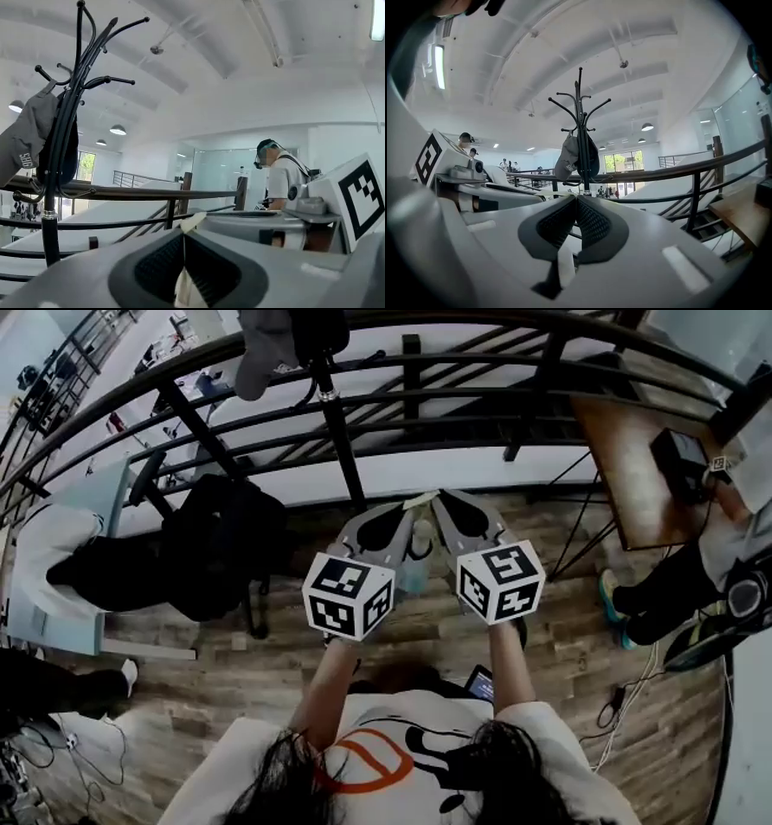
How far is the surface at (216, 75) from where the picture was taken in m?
about 2.82 metres
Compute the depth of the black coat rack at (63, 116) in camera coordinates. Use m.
about 0.26 metres
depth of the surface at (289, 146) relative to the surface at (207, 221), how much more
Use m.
about 3.40 metres
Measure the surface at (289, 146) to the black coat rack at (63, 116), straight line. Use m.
about 4.64 metres
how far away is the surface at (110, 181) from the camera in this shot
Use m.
about 5.77 metres
